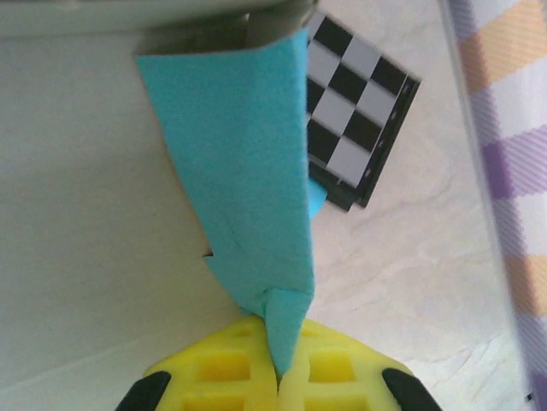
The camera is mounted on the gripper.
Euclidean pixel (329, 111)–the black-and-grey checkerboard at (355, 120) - 32 mm
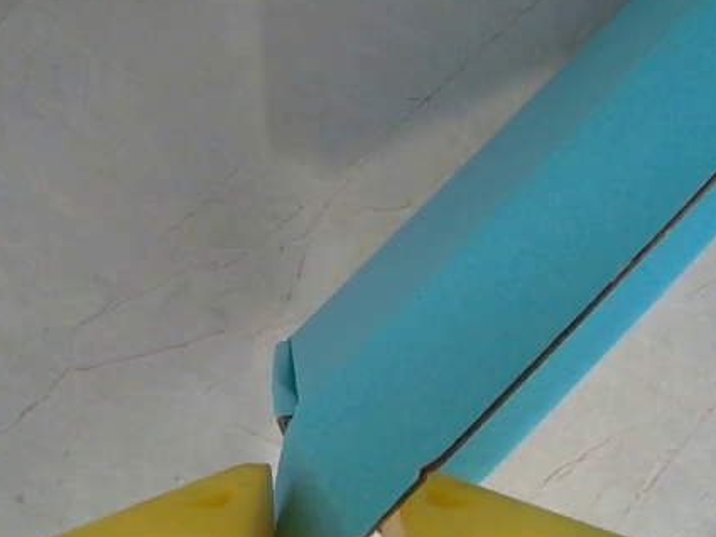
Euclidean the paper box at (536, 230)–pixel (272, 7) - 169 mm
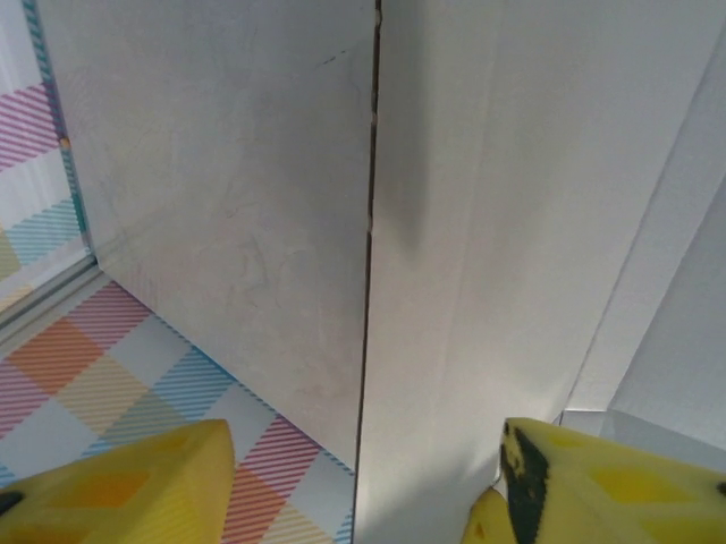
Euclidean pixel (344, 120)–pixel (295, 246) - 133 mm
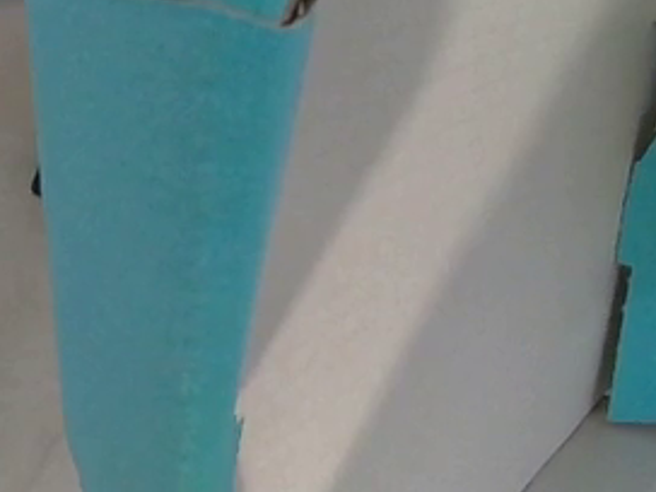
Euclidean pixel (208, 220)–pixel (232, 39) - 12 mm
